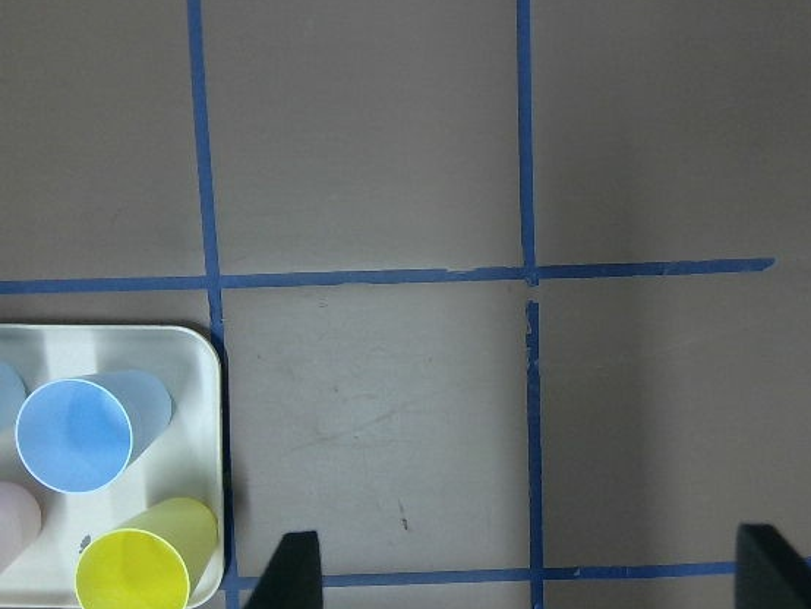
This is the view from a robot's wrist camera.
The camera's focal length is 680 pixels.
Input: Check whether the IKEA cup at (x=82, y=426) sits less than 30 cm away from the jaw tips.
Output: No.
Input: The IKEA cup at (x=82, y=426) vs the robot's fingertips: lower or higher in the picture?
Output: Higher.
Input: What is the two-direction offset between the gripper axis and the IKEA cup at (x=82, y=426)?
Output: 29.3 cm left; 7.1 cm down.
